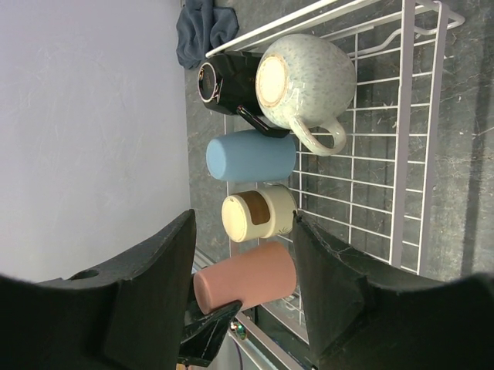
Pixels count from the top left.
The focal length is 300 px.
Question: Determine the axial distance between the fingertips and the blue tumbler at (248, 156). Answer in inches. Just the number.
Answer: 7.3

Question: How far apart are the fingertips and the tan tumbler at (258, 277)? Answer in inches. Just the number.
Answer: 11.0

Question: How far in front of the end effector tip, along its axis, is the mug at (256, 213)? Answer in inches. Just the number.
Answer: 5.4

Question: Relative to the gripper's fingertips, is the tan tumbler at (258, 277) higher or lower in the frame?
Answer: lower

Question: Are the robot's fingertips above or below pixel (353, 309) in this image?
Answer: above

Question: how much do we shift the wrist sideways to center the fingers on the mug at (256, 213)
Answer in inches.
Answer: 0.6 right

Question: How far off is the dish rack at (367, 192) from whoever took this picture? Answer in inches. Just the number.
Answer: 14.8

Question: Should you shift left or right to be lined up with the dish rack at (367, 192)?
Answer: right

